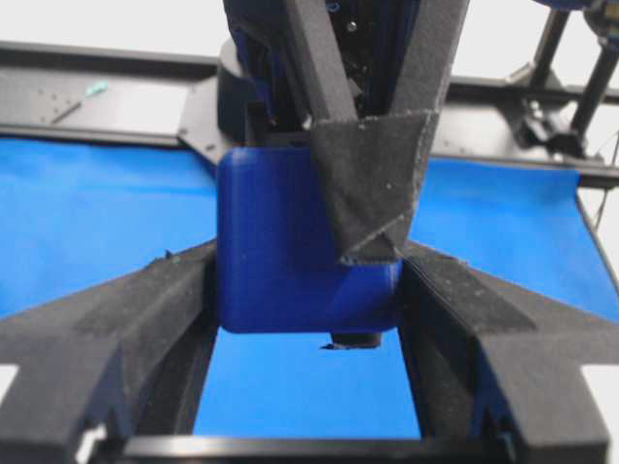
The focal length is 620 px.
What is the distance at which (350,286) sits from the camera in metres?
0.137

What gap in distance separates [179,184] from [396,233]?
496 mm

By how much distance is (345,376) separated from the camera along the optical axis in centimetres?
47.0

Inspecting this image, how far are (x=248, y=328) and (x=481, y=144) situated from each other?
1.972 feet

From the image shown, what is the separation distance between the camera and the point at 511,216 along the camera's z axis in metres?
0.610

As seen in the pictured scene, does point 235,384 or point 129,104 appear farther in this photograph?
point 129,104

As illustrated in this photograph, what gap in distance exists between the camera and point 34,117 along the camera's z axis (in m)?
0.650

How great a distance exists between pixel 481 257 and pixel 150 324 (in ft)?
1.630

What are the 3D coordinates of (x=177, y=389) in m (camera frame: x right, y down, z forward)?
(-0.028, 0.033, 0.130)

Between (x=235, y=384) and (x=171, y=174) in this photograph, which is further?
(x=171, y=174)

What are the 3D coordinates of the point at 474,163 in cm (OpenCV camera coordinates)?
(16.5, -6.8, 62.0)

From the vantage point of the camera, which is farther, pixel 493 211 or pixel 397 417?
pixel 493 211

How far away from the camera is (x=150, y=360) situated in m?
0.109

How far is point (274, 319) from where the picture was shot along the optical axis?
0.139 metres

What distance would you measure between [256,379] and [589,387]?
392mm

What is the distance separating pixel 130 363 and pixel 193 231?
46.3 cm

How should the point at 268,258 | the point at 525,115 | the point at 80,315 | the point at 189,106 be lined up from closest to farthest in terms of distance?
the point at 80,315 → the point at 268,258 → the point at 189,106 → the point at 525,115

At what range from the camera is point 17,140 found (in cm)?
61.3

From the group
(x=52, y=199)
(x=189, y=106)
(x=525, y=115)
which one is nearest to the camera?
(x=52, y=199)

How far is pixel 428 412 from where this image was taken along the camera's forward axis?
5.24 inches

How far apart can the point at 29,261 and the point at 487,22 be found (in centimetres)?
71.8

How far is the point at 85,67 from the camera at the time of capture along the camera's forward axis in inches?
28.69

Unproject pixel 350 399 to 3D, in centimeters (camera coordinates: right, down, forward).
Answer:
(3.0, 12.3, 45.7)
